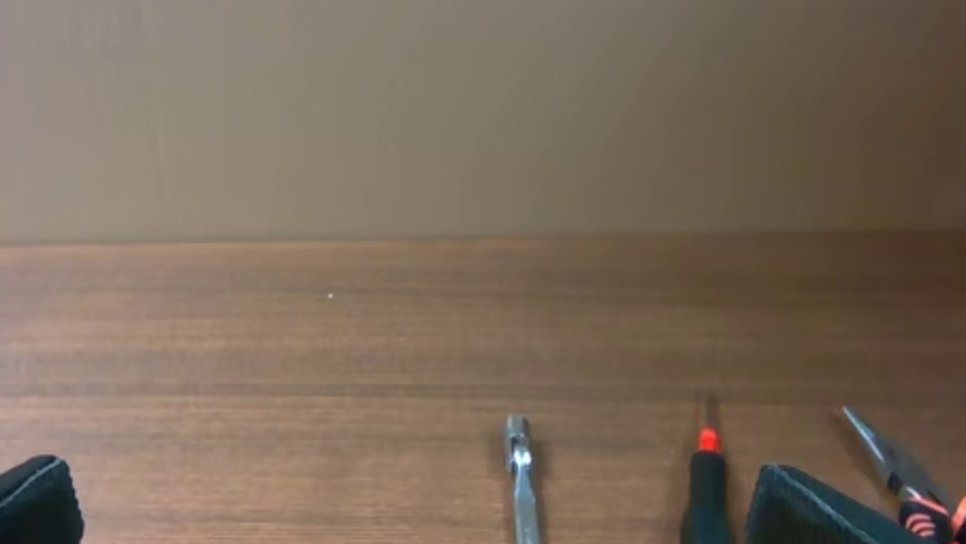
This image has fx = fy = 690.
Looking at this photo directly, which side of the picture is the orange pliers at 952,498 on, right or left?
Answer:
Right
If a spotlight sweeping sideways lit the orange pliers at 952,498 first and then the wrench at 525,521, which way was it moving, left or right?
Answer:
Left
